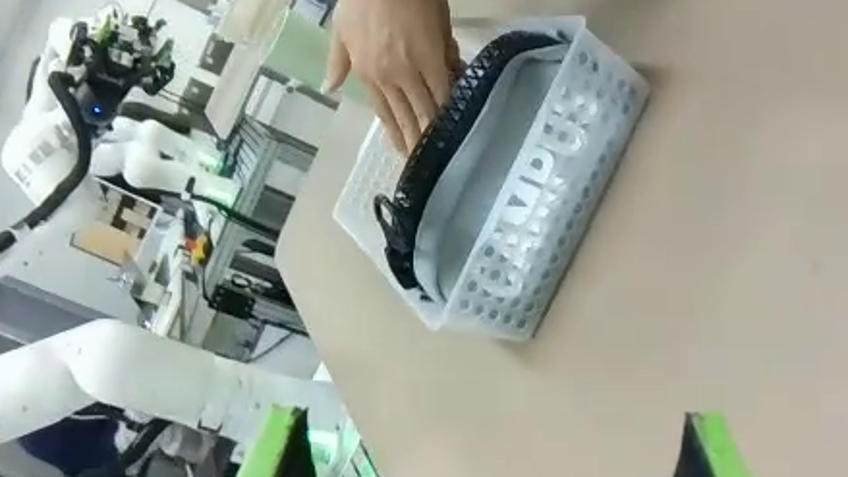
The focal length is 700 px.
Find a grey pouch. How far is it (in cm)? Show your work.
Location: (452, 180)
Endpoints: (397, 279), (517, 32)
Apparent size = √((517 − 397)² + (279 − 32)²) = 275 px
True size ≈ 17.7 cm
Distance from the camera = focal length × true size ÷ apparent size = 700 × 17.7 ÷ 275 = 45.1 cm
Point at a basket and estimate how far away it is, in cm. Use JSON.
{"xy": [593, 103], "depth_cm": 42.9}
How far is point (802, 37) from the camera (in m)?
0.347
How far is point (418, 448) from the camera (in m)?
0.520
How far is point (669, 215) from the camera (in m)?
0.391
